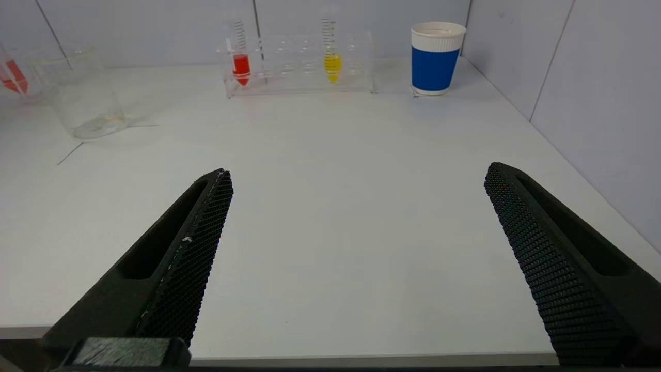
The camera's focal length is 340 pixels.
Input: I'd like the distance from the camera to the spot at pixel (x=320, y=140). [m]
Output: approx. 0.425 m
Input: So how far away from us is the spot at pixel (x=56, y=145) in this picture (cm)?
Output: approx. 44.1 cm
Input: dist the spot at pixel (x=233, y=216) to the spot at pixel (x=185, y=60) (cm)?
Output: approx. 50.6 cm
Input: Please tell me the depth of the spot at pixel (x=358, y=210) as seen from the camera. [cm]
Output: approx. 32.1 cm
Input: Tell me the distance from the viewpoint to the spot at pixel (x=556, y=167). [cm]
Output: approx. 36.4 cm
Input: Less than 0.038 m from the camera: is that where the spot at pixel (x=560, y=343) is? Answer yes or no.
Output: no
